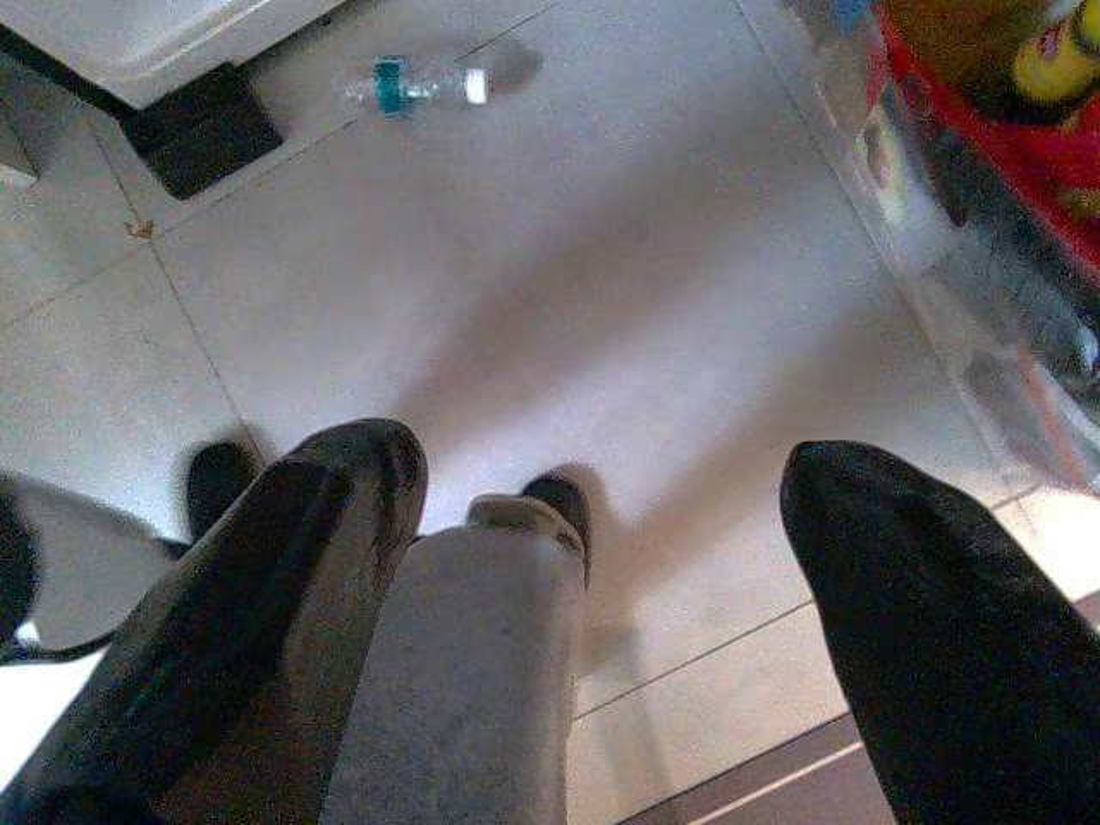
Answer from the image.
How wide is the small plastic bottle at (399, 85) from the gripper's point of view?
around 4.4 centimeters

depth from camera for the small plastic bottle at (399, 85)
around 62.2 centimeters

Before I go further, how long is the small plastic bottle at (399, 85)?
around 13.5 centimeters

